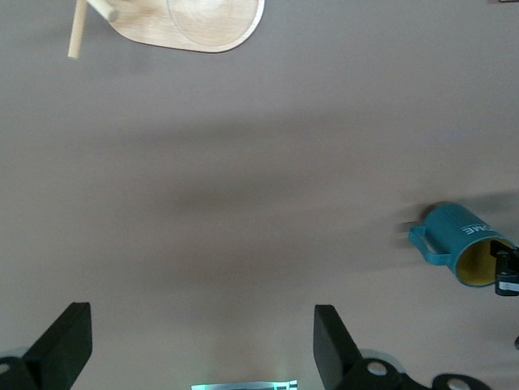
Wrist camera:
Query: What advance is still needed to bring the fingertips level with the cup @ 454,239?
A. 0.219 metres B. 0.311 metres
Result: B
Query: what's the side-to-side gap from the fingers to the cup @ 454,239
A. 0.298 metres to the right B. 0.298 metres to the left
Result: A
